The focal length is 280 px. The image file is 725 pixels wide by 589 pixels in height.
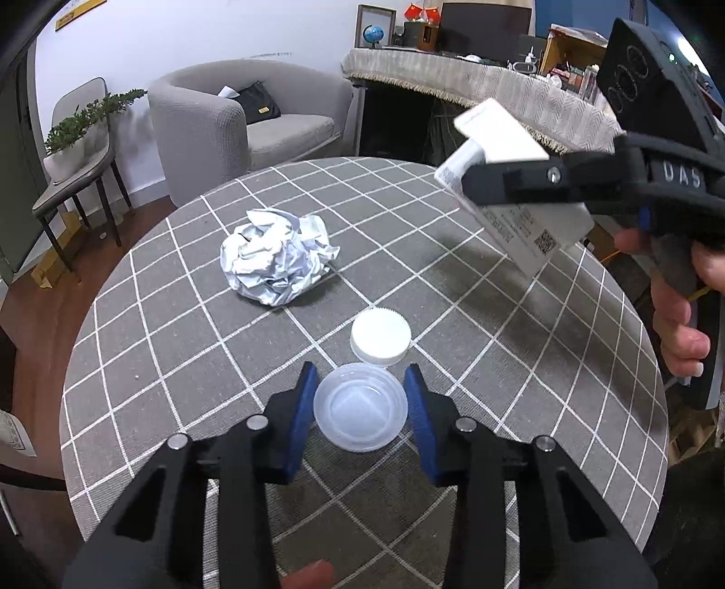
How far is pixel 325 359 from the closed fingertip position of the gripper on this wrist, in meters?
0.018

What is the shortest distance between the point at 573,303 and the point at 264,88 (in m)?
1.324

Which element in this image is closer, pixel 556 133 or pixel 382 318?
pixel 382 318

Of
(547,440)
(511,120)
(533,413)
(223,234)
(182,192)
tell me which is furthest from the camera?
(182,192)

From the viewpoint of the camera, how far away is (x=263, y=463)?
63 millimetres

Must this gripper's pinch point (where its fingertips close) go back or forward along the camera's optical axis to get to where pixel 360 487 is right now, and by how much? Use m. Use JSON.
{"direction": "back", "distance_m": 0.034}

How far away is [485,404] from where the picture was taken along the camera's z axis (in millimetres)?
124

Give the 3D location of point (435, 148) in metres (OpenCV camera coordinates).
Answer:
(0.445, -0.899, 1.440)

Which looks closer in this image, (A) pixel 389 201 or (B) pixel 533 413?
(B) pixel 533 413

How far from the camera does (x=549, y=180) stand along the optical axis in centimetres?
7.6

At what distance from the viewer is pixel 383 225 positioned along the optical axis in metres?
0.211

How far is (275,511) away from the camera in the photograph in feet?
0.281

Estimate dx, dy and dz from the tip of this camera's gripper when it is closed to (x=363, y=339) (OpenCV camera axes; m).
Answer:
(0.002, -0.016, 0.003)

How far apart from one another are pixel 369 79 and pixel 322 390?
57.88 inches

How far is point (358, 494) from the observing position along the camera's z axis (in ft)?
0.311

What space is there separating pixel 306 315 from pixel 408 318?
0.057 metres

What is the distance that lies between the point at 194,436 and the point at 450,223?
235 millimetres

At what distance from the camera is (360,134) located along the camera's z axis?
49.95 inches

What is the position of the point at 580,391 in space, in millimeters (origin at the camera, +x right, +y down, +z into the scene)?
(140, 58, 128)

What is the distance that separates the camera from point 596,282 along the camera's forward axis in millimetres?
201

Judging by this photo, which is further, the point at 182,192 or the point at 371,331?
the point at 182,192

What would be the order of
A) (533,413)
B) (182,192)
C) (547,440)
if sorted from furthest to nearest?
1. (182,192)
2. (533,413)
3. (547,440)

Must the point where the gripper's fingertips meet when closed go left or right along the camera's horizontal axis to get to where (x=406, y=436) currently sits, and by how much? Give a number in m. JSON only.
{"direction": "right", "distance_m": 0.021}

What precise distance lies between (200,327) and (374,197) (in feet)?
0.588

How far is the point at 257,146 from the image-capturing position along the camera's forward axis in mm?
704

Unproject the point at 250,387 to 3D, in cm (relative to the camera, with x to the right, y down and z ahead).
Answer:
(-5.2, 4.2, 12.1)

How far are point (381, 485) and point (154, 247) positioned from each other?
0.223 metres
